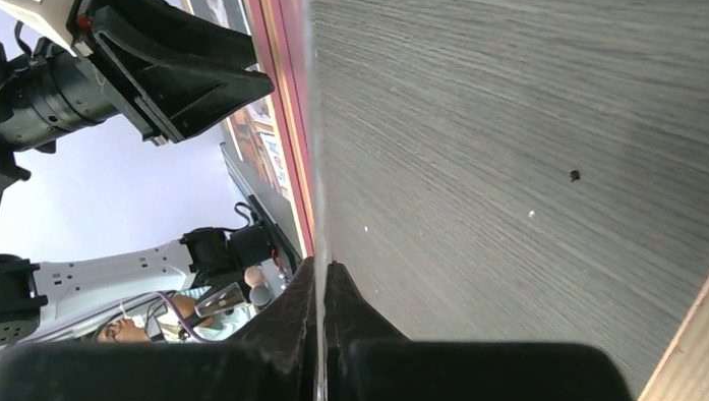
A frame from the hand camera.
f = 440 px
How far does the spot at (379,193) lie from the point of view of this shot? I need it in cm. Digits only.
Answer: 27.8
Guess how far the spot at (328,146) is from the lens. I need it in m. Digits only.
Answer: 0.330
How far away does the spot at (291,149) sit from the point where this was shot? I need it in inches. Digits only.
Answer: 16.5
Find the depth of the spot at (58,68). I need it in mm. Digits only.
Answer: 291
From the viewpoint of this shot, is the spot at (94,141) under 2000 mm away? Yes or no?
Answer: Yes
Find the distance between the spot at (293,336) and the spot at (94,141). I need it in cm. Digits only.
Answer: 88.9
